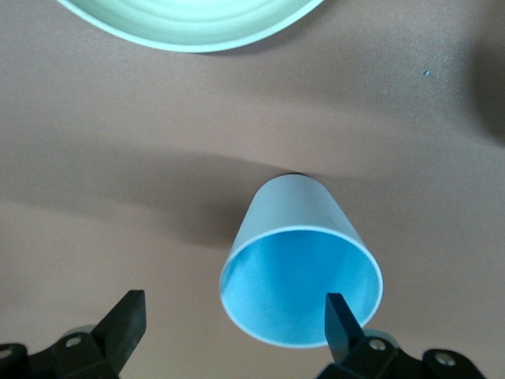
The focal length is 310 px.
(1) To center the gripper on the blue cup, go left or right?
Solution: Right
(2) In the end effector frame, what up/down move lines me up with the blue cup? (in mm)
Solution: 15 mm up
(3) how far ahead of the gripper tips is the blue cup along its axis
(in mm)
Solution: 57 mm
